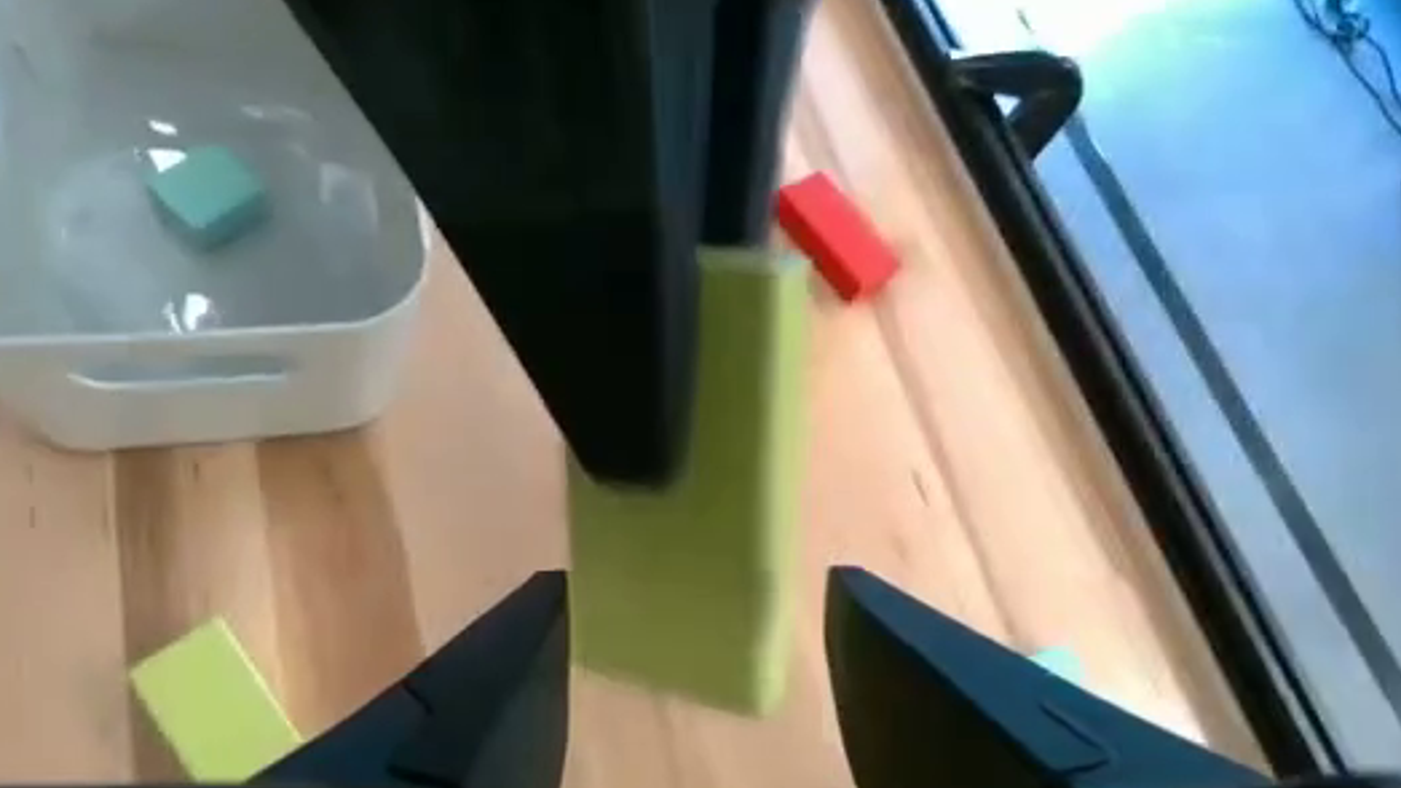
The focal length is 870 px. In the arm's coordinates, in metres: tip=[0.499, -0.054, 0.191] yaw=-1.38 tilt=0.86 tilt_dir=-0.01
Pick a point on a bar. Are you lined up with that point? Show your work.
Bar: pixel (695, 481)
Where the gripper would land if it went straight down: (709, 601)
Gap right in the picture ~ -0.005 m
Gap up in the picture ~ 0.011 m
Picture right, in the arm's axes = (cos(yaw), sin(yaw)) = (cos(-1.38), sin(-1.38)) = (0.190, -0.982)
Picture up, in the arm's axes = (-sin(yaw), cos(yaw)) = (0.982, 0.190)
Move = gap right * picture right + gap up * picture up = -0.005 * (0.190, -0.982) + 0.011 * (0.982, 0.190) = (0.010, 0.007) m
New position = tip + move = (0.499, -0.054) + (0.010, 0.007) = (0.509, -0.047) m
Distance to move = sqrt(0.010**2 + 0.007**2) = 0.012 m
Lined up (within 0.02 m)? 0.012 < 0.02, so yes
